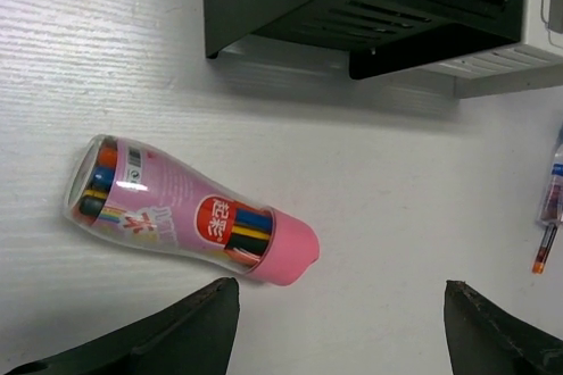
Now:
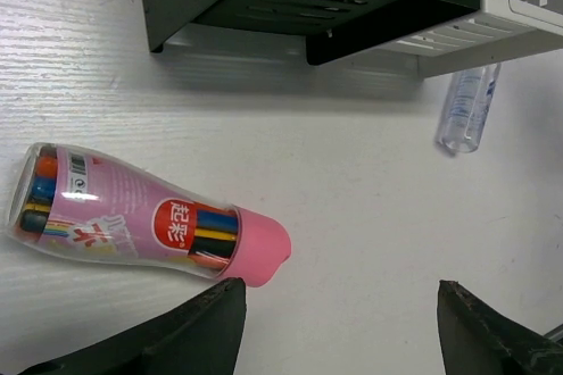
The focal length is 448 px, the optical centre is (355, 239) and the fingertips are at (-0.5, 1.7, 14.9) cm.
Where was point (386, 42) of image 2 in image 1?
[427, 64]
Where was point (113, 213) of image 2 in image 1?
[161, 204]
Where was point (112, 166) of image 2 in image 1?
[163, 161]
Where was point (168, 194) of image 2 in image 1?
[211, 191]
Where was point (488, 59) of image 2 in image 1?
[524, 85]
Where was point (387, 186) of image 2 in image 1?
[415, 201]
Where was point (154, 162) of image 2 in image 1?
[199, 160]
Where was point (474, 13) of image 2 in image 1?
[514, 43]
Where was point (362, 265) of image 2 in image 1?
[384, 274]
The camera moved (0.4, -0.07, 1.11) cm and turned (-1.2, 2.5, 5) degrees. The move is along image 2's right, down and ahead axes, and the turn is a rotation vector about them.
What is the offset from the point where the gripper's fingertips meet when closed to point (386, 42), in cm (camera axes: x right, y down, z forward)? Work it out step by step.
Match in image 1: (427, 64)
Lens distortion: small
Corrected for the turn = (427, 64) rotated by (1.2, -2.5, -5) degrees = (392, 49)
Parallax in y = 49 - 42 = 7 px, too small to triangulate
Depth ≈ 24.5 cm
Right of the camera = (x - centre x) × depth / focal length = (386 - 355) × 24.5 / 448 = 1.7 cm
Down from the camera = (y - centre y) × depth / focal length = (42 - 239) × 24.5 / 448 = -10.8 cm
Offset = (right, down, depth) - fingertips = (1.7, -10.8, 24.5) - (-0.5, 1.7, 14.9) = (2.2, -12.5, 9.6) cm
Would the fingertips close on that exact spot? no
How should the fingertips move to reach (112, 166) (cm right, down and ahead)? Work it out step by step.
Match in image 1: (163, 161)
Lens distortion: small, but the parallax is too slight for a reliable depth
Depth ≈ 19.4 cm
Right of the camera = (x - centre x) × depth / focal length = (112 - 355) × 19.4 / 448 = -10.5 cm
Down from the camera = (y - centre y) × depth / focal length = (166 - 239) × 19.4 / 448 = -3.2 cm
Offset = (right, down, depth) - fingertips = (-10.5, -3.2, 19.4) - (-0.5, 1.7, 14.9) = (-10.0, -4.9, 4.5) cm
Would the fingertips close on that exact spot? no
